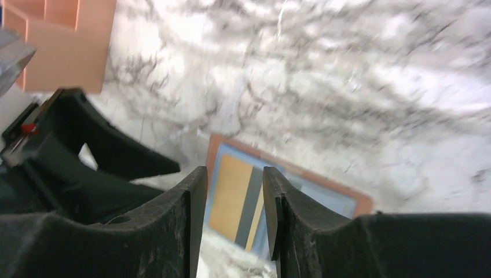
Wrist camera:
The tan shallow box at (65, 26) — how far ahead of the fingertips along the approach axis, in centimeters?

20.8

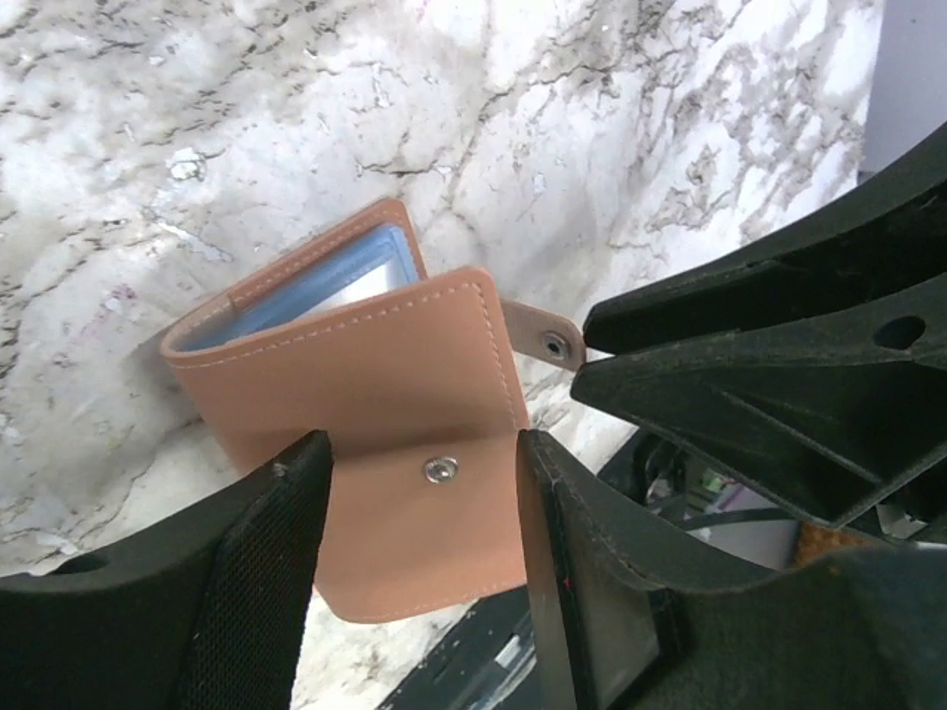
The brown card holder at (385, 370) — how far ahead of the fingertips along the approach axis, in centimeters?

0.9

